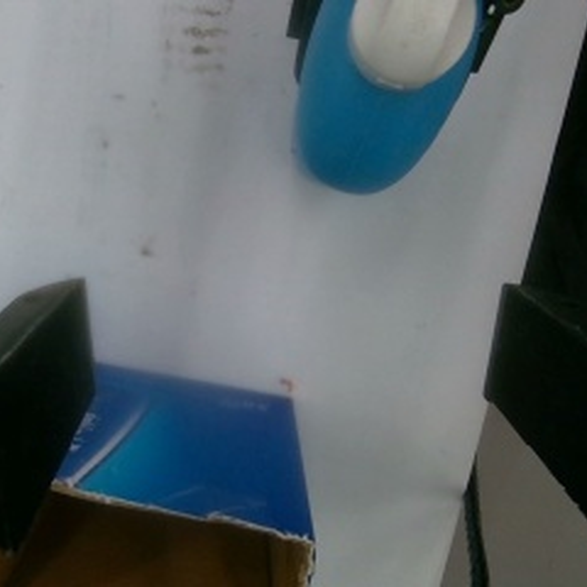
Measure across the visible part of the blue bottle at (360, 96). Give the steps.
Actual size ≈ 5.2 cm
Opposite edges: (299, 96), (458, 96)
Size in the image = 458 − 299 = 159 px
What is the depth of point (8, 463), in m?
0.071
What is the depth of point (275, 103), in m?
0.346
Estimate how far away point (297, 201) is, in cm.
35.7
